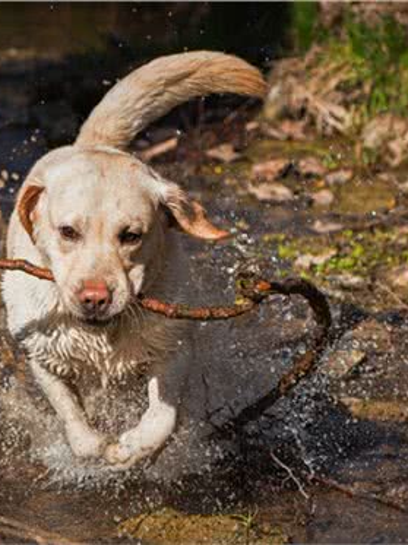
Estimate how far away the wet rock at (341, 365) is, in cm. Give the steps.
Edges: (329, 376), (357, 349)
Real size ~ 20.3 cm
Size in the image = sqrt((357 - 329)**2 + (376 - 349)**2) = 39 px
Focal length ~ 1270 px
Depth = focal length * real size / size in the image = 1270 * 20.3 / 39 = 661.1 cm
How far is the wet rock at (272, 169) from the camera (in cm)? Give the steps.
Edges: (251, 170), (293, 164)
Real size ~ 32.0 cm
Size in the image = sqrt((293 - 251)**2 + (170 - 164)**2) = 42 px
Depth = focal length * real size / size in the image = 1270 * 32.0 / 42 = 967.6 cm
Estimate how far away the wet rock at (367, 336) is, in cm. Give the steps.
Edges: (343, 335), (393, 347)
Real size ~ 27.8 cm
Size in the image = sqrt((393 - 343)**2 + (347 - 335)**2) = 51 px
Depth = focal length * real size / size in the image = 1270 * 27.8 / 51 = 692.3 cm
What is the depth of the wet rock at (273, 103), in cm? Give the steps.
Edges: (279, 82), (272, 120)
Real size ~ 32.6 cm
Size in the image = sqrt((279 - 272)**2 + (120 - 82)**2) = 39 px
Depth = focal length * real size / size in the image = 1270 * 32.6 / 39 = 1061.6 cm
